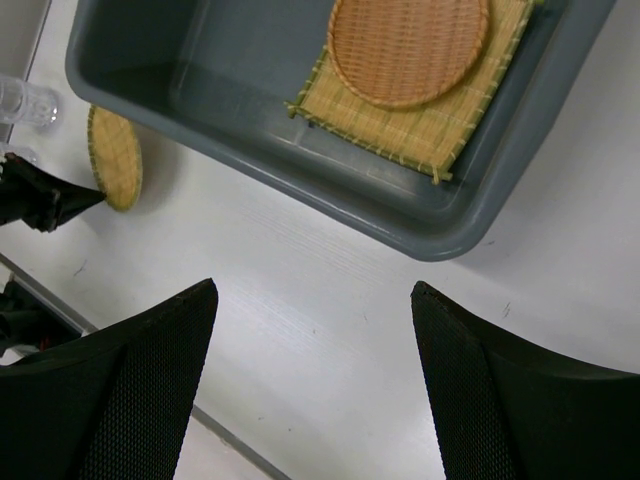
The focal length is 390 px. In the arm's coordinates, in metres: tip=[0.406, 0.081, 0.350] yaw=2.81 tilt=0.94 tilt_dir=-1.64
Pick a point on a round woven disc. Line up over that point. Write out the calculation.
Round woven disc: at (398, 54)
Where the gripper would land: (419, 260)
Offset right in the picture ≈ -0.019 m
Offset up in the picture ≈ 0.233 m
Picture right, in the arm's axes = (cos(yaw), sin(yaw)) = (cos(2.81), sin(2.81)) = (-0.946, 0.326)
Picture up, in the arm's axes = (-sin(yaw), cos(yaw)) = (-0.326, -0.946)
Move = offset right × picture right + offset up × picture up = -0.019 × (-0.946, 0.326) + 0.233 × (-0.326, -0.946) = (-0.058, -0.227) m
Target = tip + move = (0.406, 0.081) + (-0.058, -0.227) = (0.348, -0.146) m
Length of the move = √((-0.058)² + (-0.227)²) = 0.234 m
Lined up already (within 0.02 m)? 0.234 ≥ 0.02, so no
